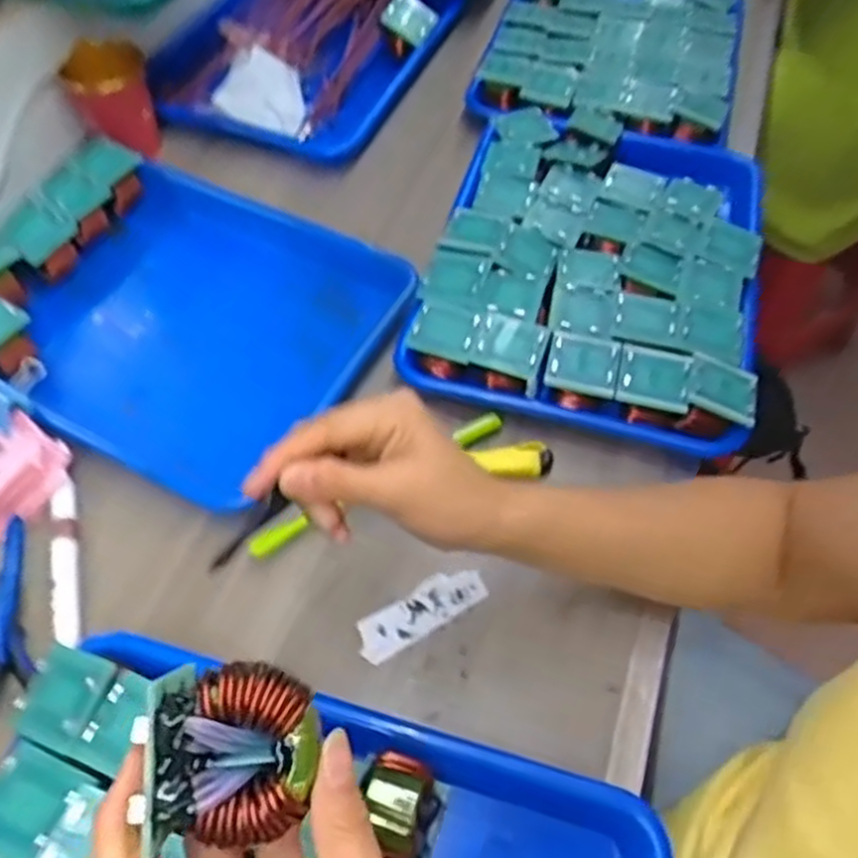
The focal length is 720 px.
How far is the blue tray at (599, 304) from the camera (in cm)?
56.8
